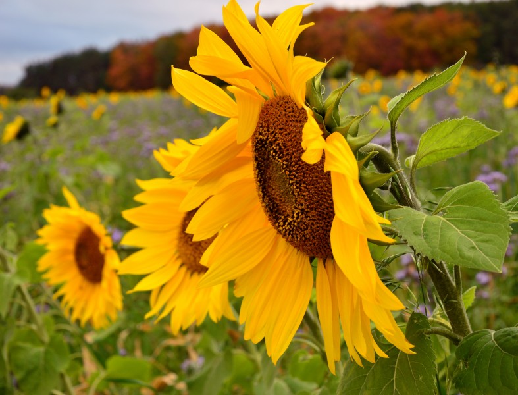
what's the real distance the large green leaf located at <459, 228> to the sunflower center disc located at <291, 179>
In cm, please. A rough figure will do. Answer: Approx. 11 centimetres
How do the sunflower located at <171, 249> and the large green leaf located at <459, 228> compare, which is closer to the camera? Answer: The large green leaf
Say the depth of the sunflower center disc located at <291, 179>. In cm, please. A rough figure will do. Answer: Approx. 53 centimetres
